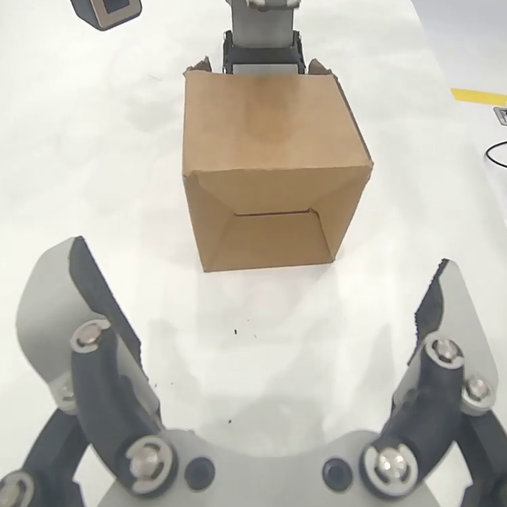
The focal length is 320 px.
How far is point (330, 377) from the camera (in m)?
0.164
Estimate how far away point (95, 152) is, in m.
0.246
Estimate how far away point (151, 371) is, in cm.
15.9
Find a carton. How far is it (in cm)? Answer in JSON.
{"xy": [273, 154], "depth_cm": 13.8}
